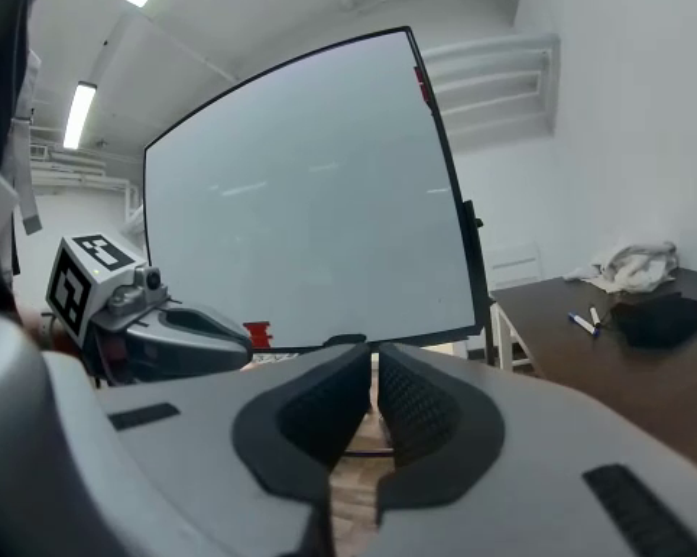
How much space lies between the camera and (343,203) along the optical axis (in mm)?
532

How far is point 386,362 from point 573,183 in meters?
1.780

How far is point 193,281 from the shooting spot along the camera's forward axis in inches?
28.75

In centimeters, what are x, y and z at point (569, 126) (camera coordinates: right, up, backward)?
(136.0, 89.6, -73.0)

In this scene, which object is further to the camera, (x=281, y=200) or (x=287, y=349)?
(x=287, y=349)

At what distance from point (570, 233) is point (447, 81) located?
1.384 metres

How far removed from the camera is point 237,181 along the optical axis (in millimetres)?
604

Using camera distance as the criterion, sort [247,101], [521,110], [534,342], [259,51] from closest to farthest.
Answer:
1. [534,342]
2. [247,101]
3. [521,110]
4. [259,51]

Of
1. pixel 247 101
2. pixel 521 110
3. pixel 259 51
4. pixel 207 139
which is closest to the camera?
pixel 247 101

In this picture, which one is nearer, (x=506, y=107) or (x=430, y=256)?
(x=430, y=256)

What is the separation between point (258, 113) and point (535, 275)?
1831 millimetres

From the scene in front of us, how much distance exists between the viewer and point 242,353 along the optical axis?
0.590 ft

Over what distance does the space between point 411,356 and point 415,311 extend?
471 millimetres

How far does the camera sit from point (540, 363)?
1.250 ft

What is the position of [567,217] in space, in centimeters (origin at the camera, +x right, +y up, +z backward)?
(153.3, 36.8, -104.3)

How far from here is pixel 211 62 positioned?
1.346 metres

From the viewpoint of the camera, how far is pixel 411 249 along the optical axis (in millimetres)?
512

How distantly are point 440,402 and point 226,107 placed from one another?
91.5 centimetres

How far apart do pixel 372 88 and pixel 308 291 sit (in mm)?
582

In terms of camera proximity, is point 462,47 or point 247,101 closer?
point 247,101

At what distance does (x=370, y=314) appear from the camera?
57.3cm

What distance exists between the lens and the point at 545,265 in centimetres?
118.3

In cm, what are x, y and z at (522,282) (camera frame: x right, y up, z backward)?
(122.7, -7.5, -127.6)
